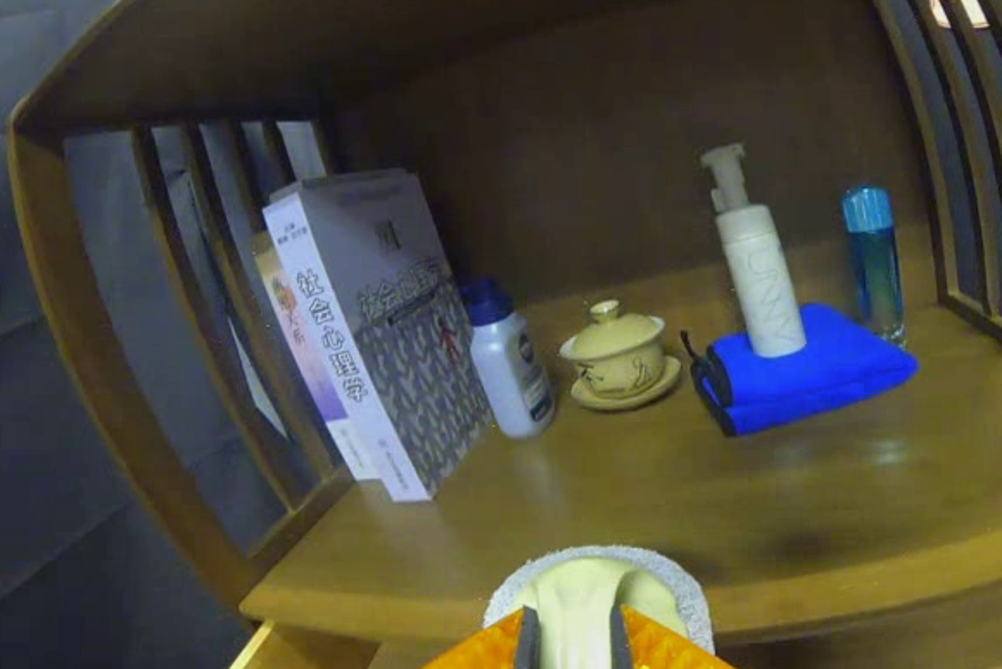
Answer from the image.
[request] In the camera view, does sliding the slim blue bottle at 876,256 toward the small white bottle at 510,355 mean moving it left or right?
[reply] left
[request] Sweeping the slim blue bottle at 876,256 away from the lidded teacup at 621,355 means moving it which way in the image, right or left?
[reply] right
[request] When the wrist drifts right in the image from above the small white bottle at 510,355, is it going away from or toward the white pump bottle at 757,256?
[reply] toward
